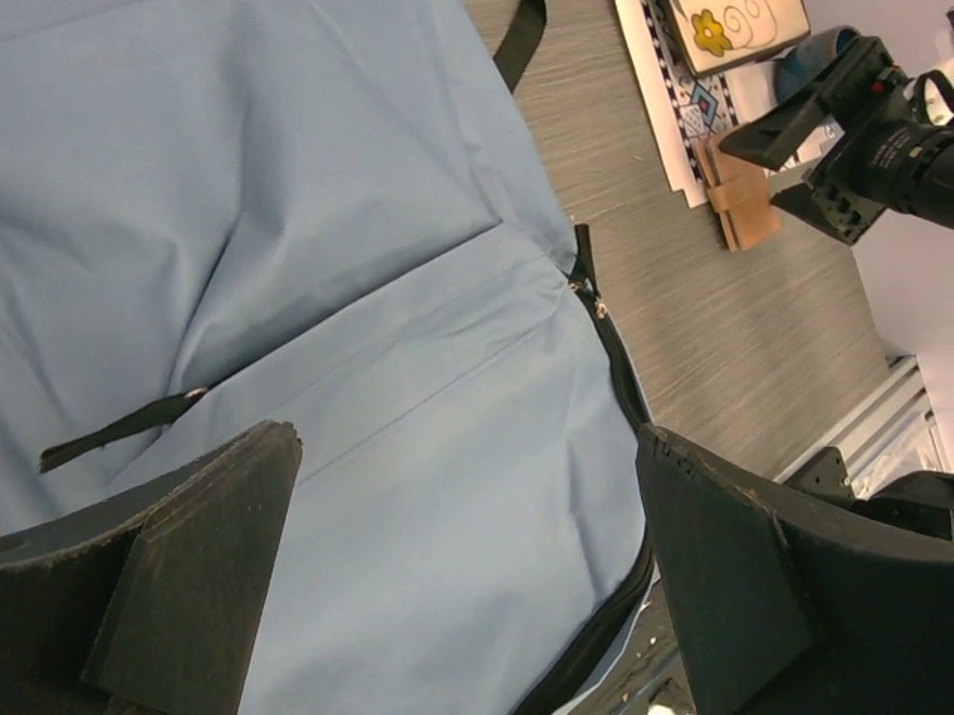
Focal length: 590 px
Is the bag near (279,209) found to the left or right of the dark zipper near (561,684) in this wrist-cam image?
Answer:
Left.
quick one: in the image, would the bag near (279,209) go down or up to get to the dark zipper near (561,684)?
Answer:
Down.
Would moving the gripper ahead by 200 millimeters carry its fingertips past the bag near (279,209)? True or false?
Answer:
True.
